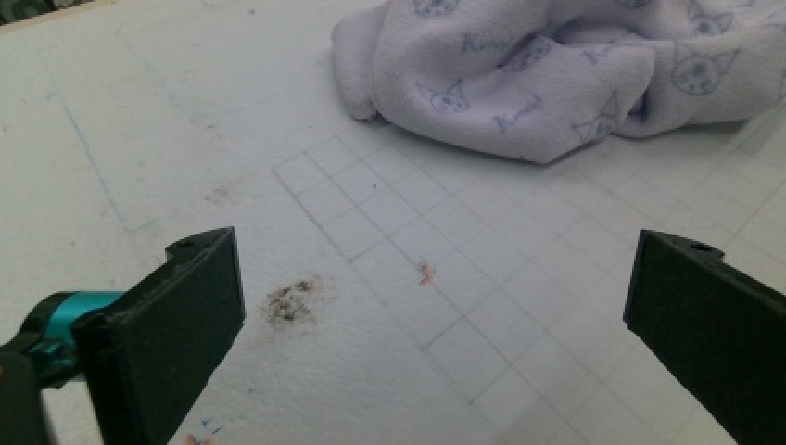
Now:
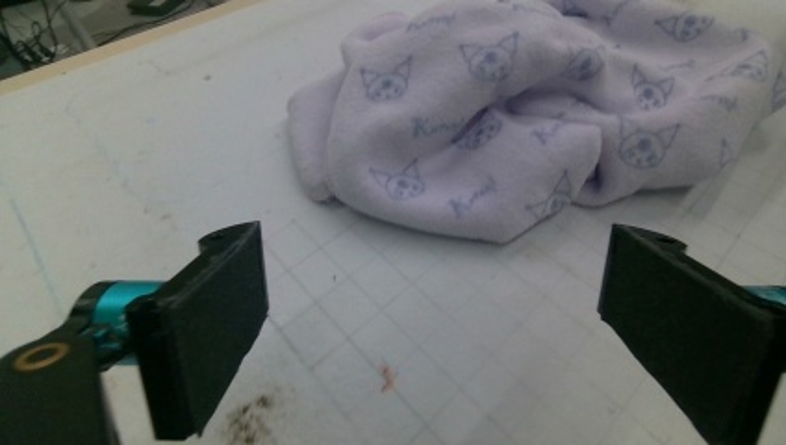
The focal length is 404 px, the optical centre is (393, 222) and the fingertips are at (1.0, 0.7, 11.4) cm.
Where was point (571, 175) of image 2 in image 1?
[620, 96]
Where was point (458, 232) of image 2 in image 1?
[500, 150]
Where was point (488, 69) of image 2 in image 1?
out of view
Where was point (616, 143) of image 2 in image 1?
[669, 68]
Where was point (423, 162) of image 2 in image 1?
[467, 83]
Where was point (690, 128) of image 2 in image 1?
[750, 55]
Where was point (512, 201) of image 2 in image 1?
[558, 118]
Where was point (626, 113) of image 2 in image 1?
[682, 39]
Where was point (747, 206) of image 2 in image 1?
out of view
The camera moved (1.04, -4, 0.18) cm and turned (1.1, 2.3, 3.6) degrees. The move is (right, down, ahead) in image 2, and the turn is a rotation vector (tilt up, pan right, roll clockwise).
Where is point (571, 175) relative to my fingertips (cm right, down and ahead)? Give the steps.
Match in image 1: (620, 96)
Lens distortion: small
Corrected for the turn = (620, 96) rotated by (-1.1, -2.3, -3.6) degrees = (590, 94)
Shift in y = 94 - 175 = -81 px
Pixels from centre = 94 - 222 = -128 px
Depth = (focal length × move down - pixels from centre × move ahead) / shift = (404 × (-4) - (-128) × 0.18) / (-81) = (-1616 - (-23.04)) / (-81) = -1592.96 / (-81) = 19.7 cm
Right of the camera = (x - centre x) × depth / focal length = (571 - 393) × 19.7 / 404 = 8.7 cm
Down from the camera = (y - centre y) × depth / focal length = (175 - 222) × 19.7 / 404 = -2.3 cm
Offset = (right, down, depth) - fingertips = (8.7, -2.3, 19.7) - (1.0, 0.7, 11.4) = (7.7, -3.0, 8.3) cm
Would the fingertips close on that exact spot? no
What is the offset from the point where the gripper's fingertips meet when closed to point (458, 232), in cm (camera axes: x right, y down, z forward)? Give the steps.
Match in image 1: (500, 150)
Lens distortion: small
Corrected for the turn = (500, 150) rotated by (-1.1, -2.3, -3.6) degrees = (478, 153)
Shift in y = 153 - 232 = -79 px
Pixels from centre = 153 - 222 = -69 px
Depth = (focal length × move down - pixels from centre × move ahead) / shift = (404 × (-4) - (-69) × 0.18) / (-79) = (-1616 - (-12.42)) / (-79) = -1603.58 / (-79) = 20.3 cm
Right of the camera = (x - centre x) × depth / focal length = (458 - 393) × 20.3 / 404 = 3.3 cm
Down from the camera = (y - centre y) × depth / focal length = (232 - 222) × 20.3 / 404 = 0.5 cm
Offset = (right, down, depth) - fingertips = (3.3, 0.5, 20.3) - (1.0, 0.7, 11.4) = (2.3, -0.2, 8.9) cm
Would the fingertips close on that exact spot? no
